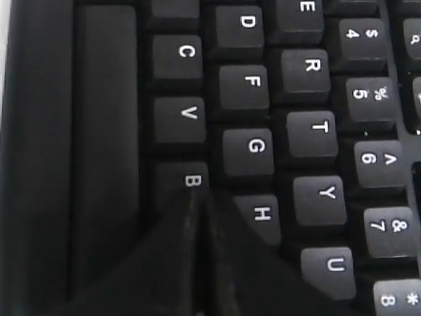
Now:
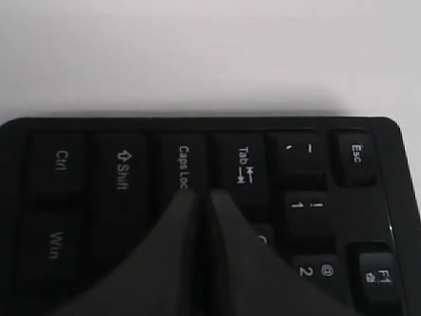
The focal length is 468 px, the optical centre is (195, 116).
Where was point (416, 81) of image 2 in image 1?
out of view
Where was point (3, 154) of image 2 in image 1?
out of view
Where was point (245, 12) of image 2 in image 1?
out of view
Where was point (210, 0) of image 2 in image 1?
out of view
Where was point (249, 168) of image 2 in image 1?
out of view
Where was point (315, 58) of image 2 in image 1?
out of view
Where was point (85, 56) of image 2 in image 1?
out of view
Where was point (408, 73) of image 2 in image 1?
out of view
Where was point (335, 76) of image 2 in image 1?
out of view
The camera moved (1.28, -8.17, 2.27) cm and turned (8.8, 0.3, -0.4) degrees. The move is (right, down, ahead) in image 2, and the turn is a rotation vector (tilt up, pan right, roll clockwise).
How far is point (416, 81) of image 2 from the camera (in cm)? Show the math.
Match in image 1: out of view, so can't triangulate
Estimated depth ≈ 19.1 cm
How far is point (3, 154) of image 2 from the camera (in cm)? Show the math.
Match in image 1: out of view, so can't triangulate
Estimated depth ≈ 14.3 cm
